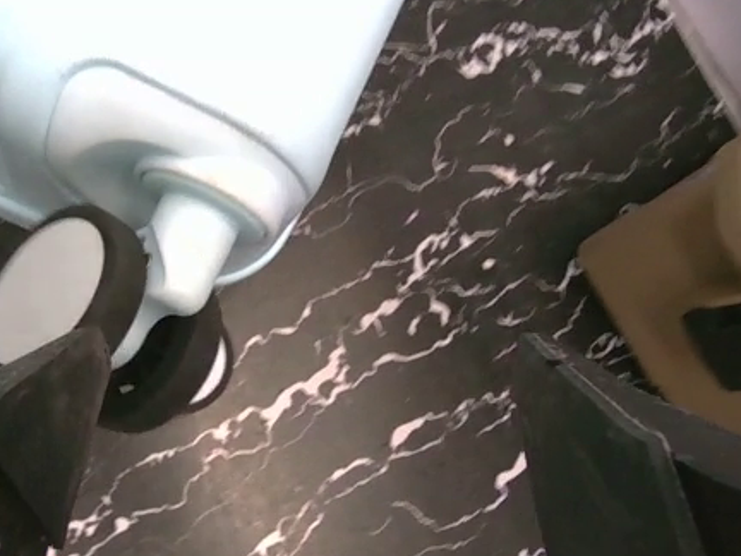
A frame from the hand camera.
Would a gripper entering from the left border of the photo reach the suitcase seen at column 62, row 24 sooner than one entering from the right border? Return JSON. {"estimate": "yes"}
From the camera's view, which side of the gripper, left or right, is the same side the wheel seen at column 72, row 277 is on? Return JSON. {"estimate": "left"}
